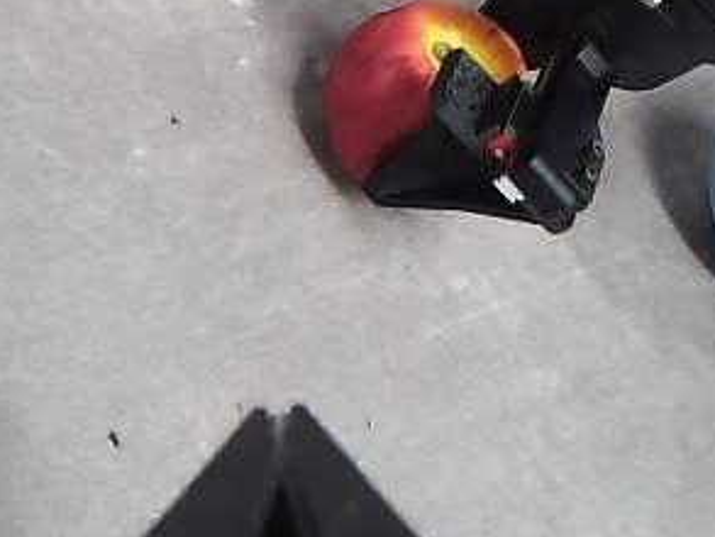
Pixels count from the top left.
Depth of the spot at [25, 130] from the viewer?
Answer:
Close to 380 millimetres.
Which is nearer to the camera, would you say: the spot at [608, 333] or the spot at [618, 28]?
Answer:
It looks like the spot at [618, 28] is nearer.
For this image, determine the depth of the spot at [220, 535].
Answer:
Roughly 93 millimetres.
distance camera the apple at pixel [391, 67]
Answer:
383 millimetres.
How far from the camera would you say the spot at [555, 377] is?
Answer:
That's 428 millimetres.
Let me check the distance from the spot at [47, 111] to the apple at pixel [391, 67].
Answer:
I'd say 124 millimetres.
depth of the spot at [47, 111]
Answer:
387 millimetres.
